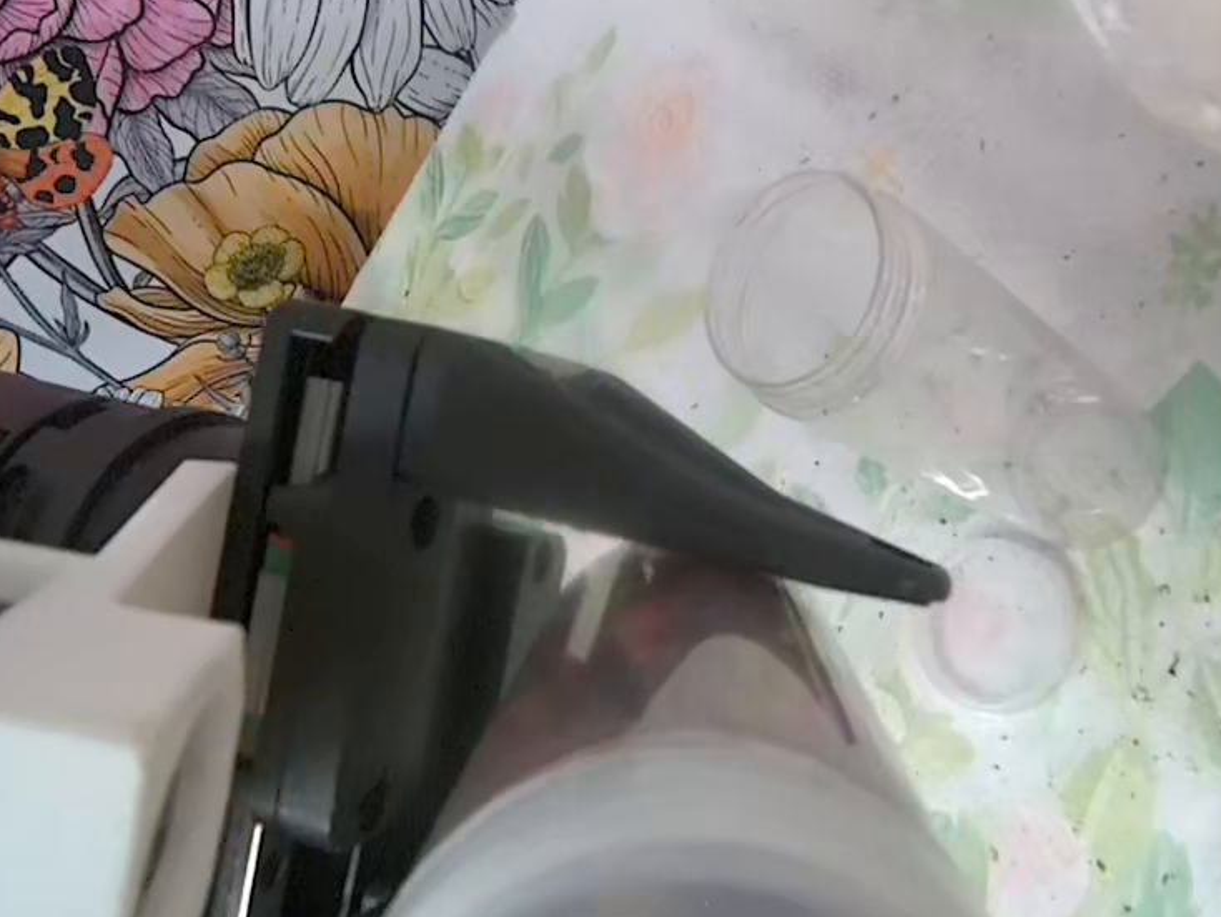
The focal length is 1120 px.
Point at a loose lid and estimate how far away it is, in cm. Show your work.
Position in the image: (1002, 611)
Edges: (935, 610), (1081, 636)
Size in the image = √((1081 - 935)² + (636 - 610)²) = 148 px
Real size ≈ 5.0 cm
Distance from the camera = focal length · real size / size in the image = 1120 · 5.0 / 148 = 37.8 cm
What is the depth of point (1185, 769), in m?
0.340
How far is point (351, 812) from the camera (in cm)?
15.0
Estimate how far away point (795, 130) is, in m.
0.504
